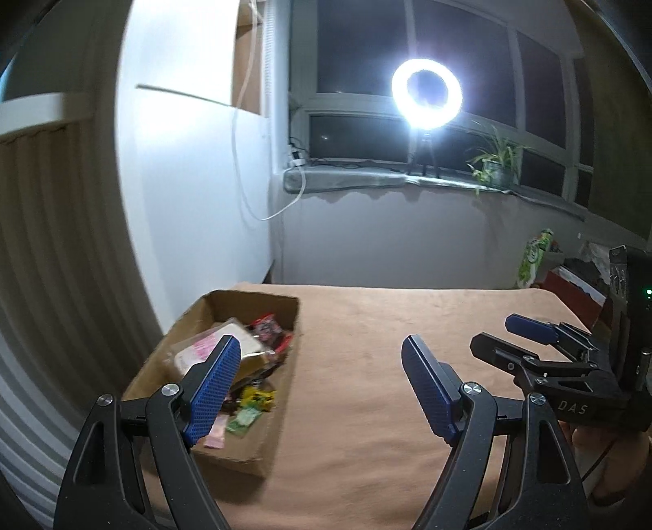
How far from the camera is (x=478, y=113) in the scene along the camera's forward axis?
121.4 centimetres

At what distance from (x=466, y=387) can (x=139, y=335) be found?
397 millimetres

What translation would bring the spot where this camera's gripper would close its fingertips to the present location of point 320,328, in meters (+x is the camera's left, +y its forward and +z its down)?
(0.000, 0.279, 0.059)

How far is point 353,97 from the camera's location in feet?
4.182

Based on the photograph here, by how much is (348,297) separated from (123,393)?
479mm

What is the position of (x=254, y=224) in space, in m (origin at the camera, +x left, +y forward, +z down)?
(0.193, 0.701, -0.140)

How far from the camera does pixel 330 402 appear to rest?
280 millimetres

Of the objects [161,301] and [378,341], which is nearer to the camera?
[161,301]

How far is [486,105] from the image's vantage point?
1.171 metres

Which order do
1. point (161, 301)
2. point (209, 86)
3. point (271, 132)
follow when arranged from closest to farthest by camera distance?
point (161, 301), point (209, 86), point (271, 132)

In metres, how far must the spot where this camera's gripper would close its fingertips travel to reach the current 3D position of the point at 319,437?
0.182

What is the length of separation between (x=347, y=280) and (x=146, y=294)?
79.2 cm

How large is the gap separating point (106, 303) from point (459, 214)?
1.046 metres

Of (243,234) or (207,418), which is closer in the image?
(207,418)

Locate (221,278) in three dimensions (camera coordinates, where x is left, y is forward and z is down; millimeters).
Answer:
(211, 502, 12)

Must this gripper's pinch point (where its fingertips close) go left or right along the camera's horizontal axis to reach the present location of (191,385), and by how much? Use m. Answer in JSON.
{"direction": "left", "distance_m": 0.046}

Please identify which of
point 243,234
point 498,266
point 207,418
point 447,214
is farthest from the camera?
point 498,266

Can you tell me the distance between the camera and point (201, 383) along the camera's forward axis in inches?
3.00

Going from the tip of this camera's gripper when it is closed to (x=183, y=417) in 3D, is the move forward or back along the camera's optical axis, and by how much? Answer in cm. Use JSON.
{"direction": "back", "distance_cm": 6.8}

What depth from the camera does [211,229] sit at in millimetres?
446

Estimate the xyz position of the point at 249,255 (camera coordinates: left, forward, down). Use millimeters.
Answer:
(197, 670, -46)

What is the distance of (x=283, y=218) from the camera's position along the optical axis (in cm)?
88.7

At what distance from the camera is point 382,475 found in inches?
7.43

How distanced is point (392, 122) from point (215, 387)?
1.691m

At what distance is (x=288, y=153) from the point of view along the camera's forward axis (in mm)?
1037

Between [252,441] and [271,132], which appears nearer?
[252,441]

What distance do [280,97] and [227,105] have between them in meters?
0.510
